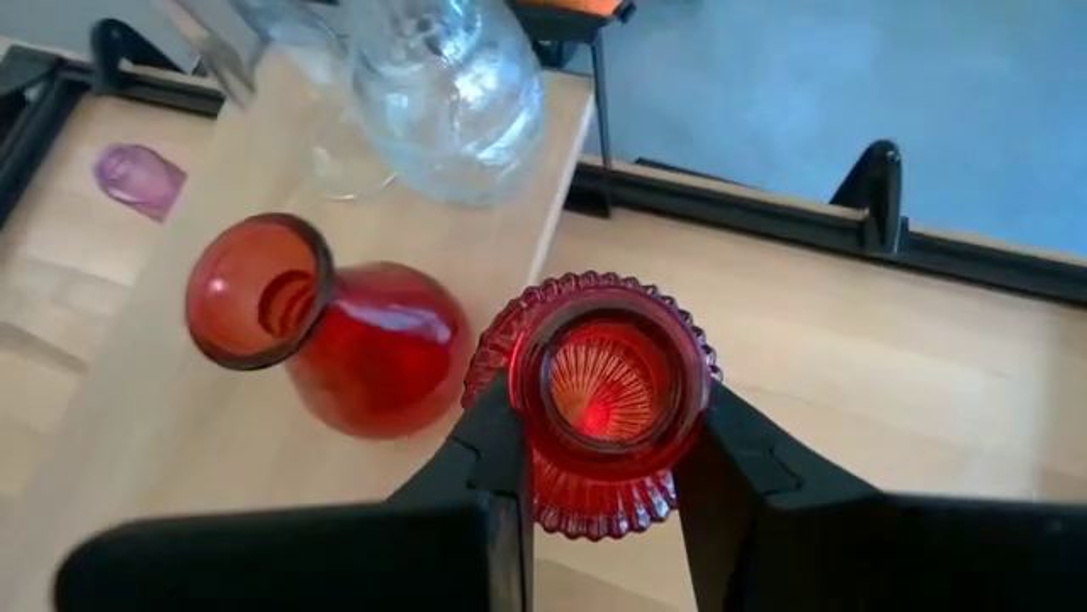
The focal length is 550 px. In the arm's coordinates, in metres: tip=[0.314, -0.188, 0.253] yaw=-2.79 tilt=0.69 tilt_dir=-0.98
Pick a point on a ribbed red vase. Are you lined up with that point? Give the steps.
Ribbed red vase: pixel (593, 391)
Going straight down, the gripper lands at: (594, 395)
Error right in the image: about 0.002 m
Error up in the image: about -0.002 m
Image right, in the arm's axes = (cos(yaw), sin(yaw)) = (cos(-2.79), sin(-2.79)) = (-0.939, -0.344)
Image up, in the arm's axes = (-sin(yaw), cos(yaw)) = (0.344, -0.939)
Move = error right * image right + error up * image up = 0.002 * (-0.939, -0.344) + (-0.002) * (0.344, -0.939) = (-0.003, 0.001) m
Target = tip + move = (0.314, -0.188) + (-0.003, 0.001) = (0.311, -0.187) m
Length of the move = sqrt((-0.003)^2 + 0.001^2) = 0.003 m
Lined up (within 0.02 m)? 0.003 < 0.02, so yes
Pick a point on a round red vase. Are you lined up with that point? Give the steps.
Round red vase: pixel (367, 347)
Going straight down, the gripper lands at: (594, 395)
Error right in the image: about -0.070 m
Error up in the image: about 0.021 m
Image right, in the arm's axes = (cos(yaw), sin(yaw)) = (cos(-2.79), sin(-2.79)) = (-0.939, -0.344)
Image up, in the arm's axes = (-sin(yaw), cos(yaw)) = (0.344, -0.939)
Move = error right * image right + error up * image up = -0.070 * (-0.939, -0.344) + 0.021 * (0.344, -0.939) = (0.073, 0.004) m
Target = tip + move = (0.314, -0.188) + (0.073, 0.004) = (0.387, -0.184) m
Length of the move = sqrt(0.073^2 + 0.004^2) = 0.073 m
Lined up (within 0.02 m)? 0.073 >= 0.02, so no
